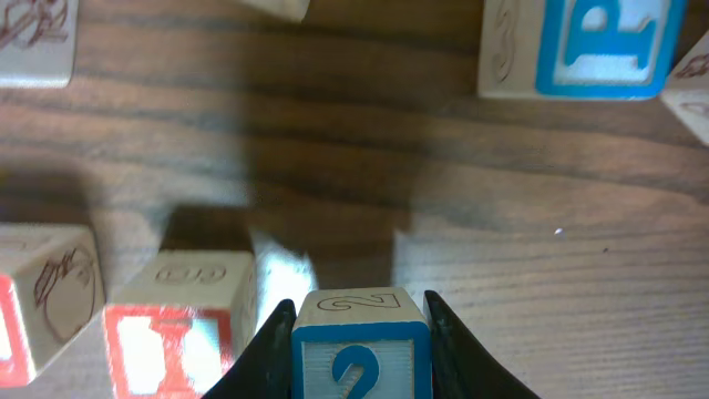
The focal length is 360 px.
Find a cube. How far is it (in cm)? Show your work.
Location: (52, 298)
Opposite edges: (52, 225), (52, 359)
Size in the image = 359 - 225 = 134 px
Physical size ~ 3.7 cm
Depth = focal length * physical size / size in the image = 360 * 3.7 / 134 = 9.9 cm
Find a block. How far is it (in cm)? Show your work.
Location: (360, 338)
Opposite edges: (291, 343), (430, 343)
Size in the image = 430 - 291 = 139 px
Physical size ~ 2.9 cm
Depth = focal length * physical size / size in the image = 360 * 2.9 / 139 = 7.5 cm
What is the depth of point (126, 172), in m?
0.10
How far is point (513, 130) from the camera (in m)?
0.11
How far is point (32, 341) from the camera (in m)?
0.09
